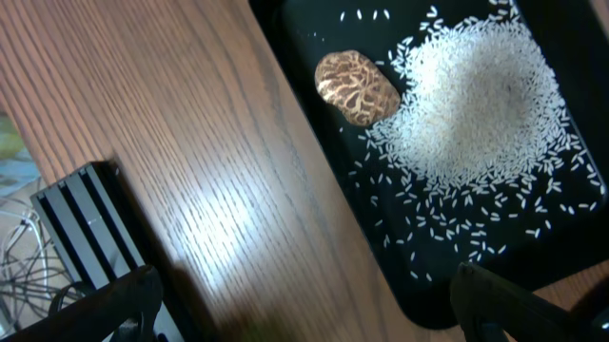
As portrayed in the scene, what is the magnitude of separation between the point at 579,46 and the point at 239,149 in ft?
0.81

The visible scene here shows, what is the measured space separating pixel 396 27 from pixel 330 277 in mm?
202

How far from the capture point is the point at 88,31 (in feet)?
0.83

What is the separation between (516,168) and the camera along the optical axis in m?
0.23

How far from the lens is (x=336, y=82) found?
216 millimetres

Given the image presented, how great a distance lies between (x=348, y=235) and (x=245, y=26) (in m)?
0.19

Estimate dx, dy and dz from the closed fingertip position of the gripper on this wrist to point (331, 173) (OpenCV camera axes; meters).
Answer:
(0.021, -0.032, 0.150)

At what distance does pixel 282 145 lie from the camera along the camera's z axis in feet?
0.81

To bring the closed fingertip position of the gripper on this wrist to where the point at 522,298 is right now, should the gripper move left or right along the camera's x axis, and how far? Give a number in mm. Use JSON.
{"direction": "right", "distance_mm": 49}

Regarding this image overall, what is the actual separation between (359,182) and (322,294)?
3.77 inches

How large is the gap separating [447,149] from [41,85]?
1.106 feet

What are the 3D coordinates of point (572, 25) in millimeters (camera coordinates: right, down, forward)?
(172, -95, 198)

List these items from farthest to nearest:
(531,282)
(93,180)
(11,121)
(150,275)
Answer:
(11,121), (93,180), (531,282), (150,275)

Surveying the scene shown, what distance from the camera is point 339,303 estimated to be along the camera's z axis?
0.815ft

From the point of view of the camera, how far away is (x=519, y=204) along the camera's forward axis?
0.23 meters

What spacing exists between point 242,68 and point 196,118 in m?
0.05

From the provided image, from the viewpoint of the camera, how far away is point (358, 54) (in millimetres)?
219

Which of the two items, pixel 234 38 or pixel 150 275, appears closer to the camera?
pixel 150 275

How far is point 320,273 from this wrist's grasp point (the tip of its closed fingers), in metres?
0.16

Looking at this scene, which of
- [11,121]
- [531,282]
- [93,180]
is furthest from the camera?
[11,121]

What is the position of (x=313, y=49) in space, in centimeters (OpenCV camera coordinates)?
(0.5, -9.4, 23.8)

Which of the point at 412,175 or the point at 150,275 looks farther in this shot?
the point at 412,175

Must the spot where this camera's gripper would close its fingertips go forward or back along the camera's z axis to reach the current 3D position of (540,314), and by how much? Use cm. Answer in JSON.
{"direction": "back", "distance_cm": 3.3}

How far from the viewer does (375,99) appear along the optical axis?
0.21 m

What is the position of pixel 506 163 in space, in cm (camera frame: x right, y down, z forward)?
(15.0, -0.6, 23.0)

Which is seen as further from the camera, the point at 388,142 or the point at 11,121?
the point at 11,121

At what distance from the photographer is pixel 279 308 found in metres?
0.25
